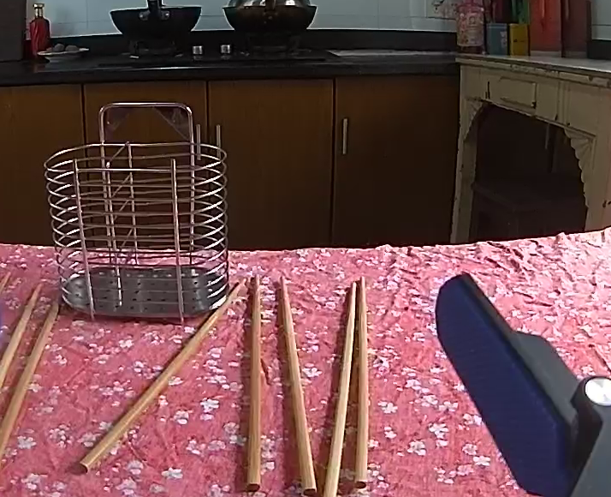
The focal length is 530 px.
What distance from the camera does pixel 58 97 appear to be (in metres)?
1.384

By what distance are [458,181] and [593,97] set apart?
750mm

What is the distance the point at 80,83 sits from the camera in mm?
1383

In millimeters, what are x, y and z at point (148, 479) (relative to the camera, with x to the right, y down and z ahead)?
(-79, 131, 262)

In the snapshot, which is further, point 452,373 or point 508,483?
point 452,373

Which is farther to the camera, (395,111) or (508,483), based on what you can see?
(395,111)

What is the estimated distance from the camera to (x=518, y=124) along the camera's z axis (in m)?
1.602

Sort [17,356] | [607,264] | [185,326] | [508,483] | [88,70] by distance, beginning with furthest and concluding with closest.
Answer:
1. [88,70]
2. [607,264]
3. [185,326]
4. [17,356]
5. [508,483]

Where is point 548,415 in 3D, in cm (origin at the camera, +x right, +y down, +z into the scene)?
(4.0, 2.8, 7.6)

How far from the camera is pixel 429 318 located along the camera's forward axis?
446 millimetres

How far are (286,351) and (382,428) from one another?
104 millimetres

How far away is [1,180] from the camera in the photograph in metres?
1.455

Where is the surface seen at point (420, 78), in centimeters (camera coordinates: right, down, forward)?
(36.3, -50.2, 152.6)

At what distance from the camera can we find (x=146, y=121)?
1.456 metres

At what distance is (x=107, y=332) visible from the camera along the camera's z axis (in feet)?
1.307

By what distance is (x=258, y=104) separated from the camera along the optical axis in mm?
1488

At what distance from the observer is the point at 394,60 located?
1577mm

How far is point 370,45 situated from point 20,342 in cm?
192.1

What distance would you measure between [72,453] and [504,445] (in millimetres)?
262

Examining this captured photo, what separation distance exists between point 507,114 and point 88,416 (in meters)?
1.578

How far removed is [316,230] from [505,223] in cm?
61.3

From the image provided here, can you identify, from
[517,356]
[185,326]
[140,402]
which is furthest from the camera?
[185,326]
